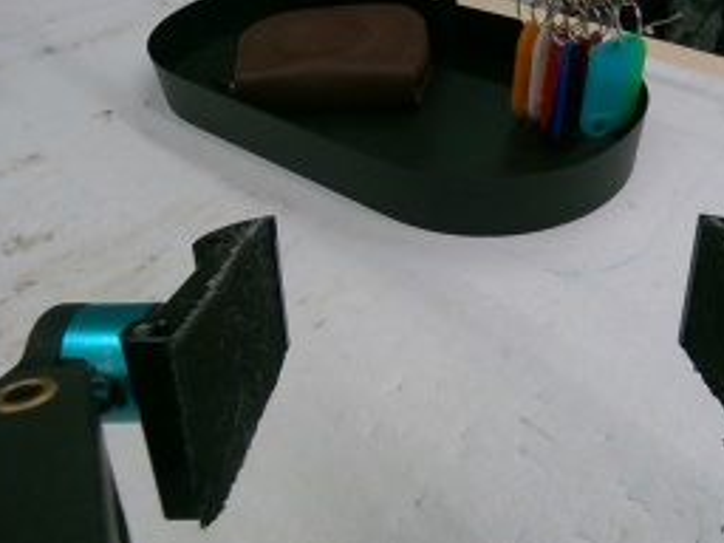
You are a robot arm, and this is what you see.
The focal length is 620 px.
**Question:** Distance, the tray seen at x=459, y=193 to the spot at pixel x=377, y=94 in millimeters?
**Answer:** It comes to 115 mm.

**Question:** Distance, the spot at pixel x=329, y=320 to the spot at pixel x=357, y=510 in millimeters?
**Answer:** It comes to 76 mm.

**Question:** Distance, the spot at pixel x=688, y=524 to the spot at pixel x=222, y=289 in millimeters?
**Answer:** It comes to 147 mm.

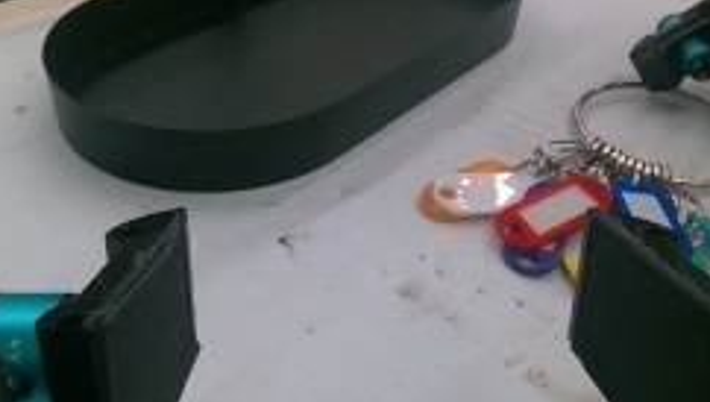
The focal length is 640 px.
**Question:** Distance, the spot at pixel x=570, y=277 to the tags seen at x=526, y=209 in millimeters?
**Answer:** It comes to 31 mm.

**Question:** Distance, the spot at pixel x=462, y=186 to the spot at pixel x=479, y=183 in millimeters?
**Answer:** It comes to 8 mm.

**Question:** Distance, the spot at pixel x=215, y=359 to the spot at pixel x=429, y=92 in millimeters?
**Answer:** It comes to 185 mm.

